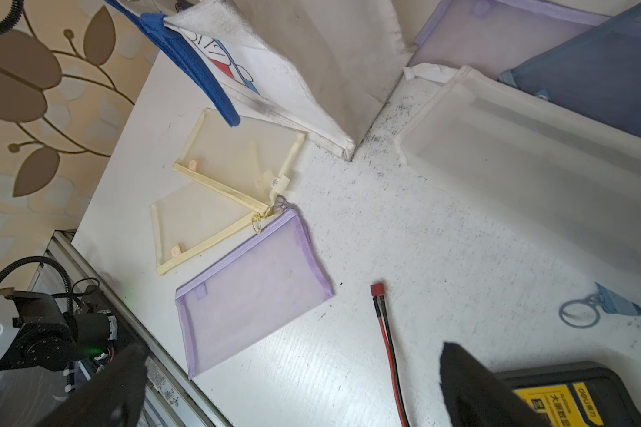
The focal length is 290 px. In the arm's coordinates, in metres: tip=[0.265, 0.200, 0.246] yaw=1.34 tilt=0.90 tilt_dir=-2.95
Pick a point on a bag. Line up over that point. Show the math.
Bag: pixel (313, 32)
Where the gripper would land: (397, 324)
Gap right in the image ≈ -0.024 m
Gap up in the image ≈ 0.229 m
Image right, in the arm's axes = (cos(yaw), sin(yaw)) = (cos(1.34), sin(1.34)) = (0.229, 0.973)
Image up, in the arm's axes = (-sin(yaw), cos(yaw)) = (-0.973, 0.229)
Move = gap right × image right + gap up × image up = -0.024 × (0.229, 0.973) + 0.229 × (-0.973, 0.229) = (-0.228, 0.029) m
Goal = tip + move = (0.265, 0.200) + (-0.228, 0.029) = (0.037, 0.229) m
Distance to move = √((-0.228)² + 0.029²) = 0.230 m
Lined up before the move (within 0.02 m)? 0.230 ≥ 0.02, so no
